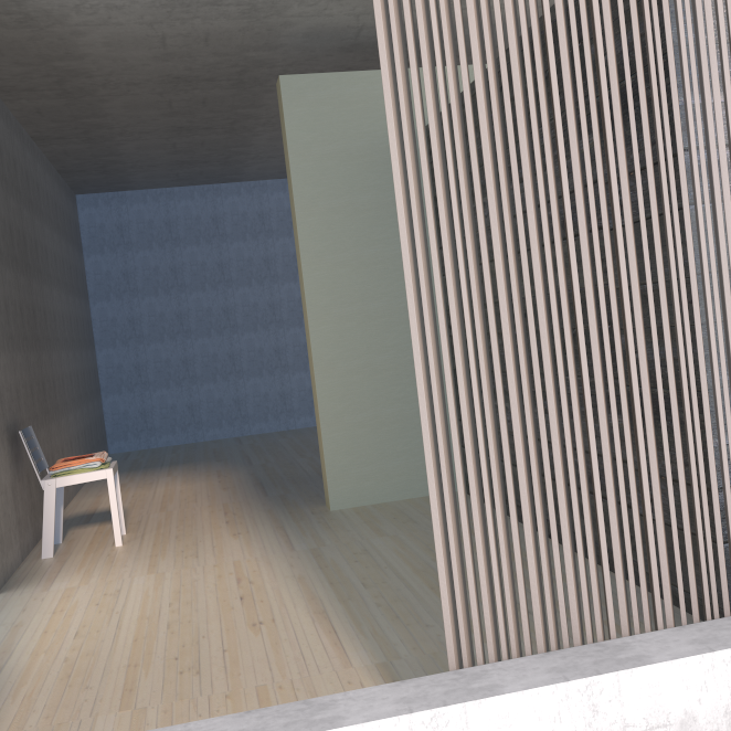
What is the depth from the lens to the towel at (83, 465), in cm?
546.3
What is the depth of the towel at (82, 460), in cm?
545.7
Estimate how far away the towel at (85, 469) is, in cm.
545.9
